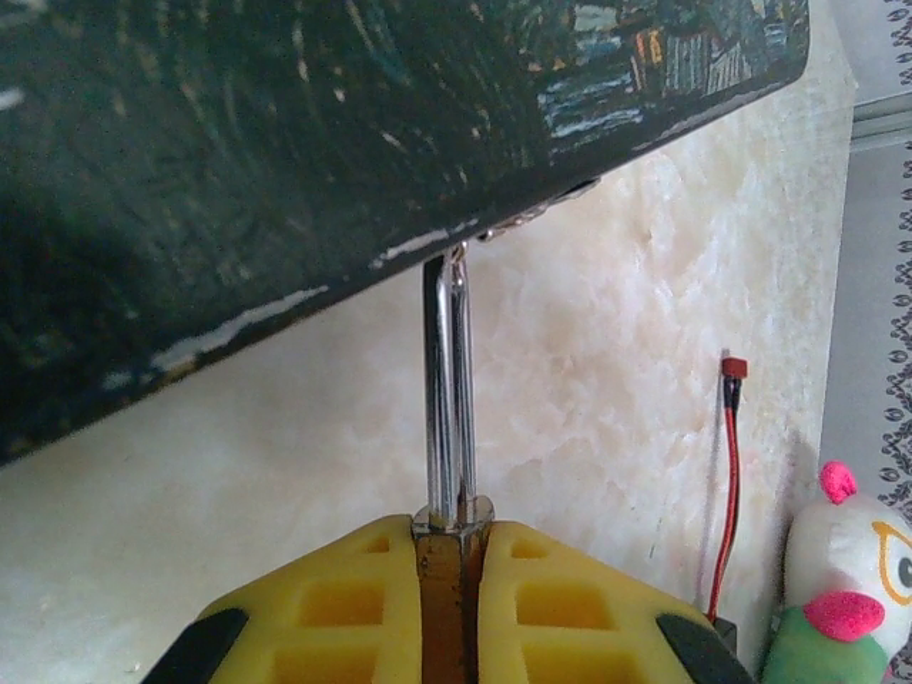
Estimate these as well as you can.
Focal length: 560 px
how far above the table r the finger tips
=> about 5.9 cm
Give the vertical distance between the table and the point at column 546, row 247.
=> about 0.0 cm
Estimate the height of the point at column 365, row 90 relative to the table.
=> about 8.3 cm
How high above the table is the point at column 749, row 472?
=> about 0.0 cm
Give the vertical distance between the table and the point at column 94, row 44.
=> about 8.0 cm
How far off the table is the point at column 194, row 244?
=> about 7.9 cm
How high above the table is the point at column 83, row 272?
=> about 7.8 cm
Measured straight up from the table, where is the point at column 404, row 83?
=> about 8.4 cm
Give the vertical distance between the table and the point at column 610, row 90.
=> about 8.7 cm
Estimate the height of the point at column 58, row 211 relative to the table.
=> about 7.8 cm
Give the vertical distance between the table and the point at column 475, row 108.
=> about 8.4 cm
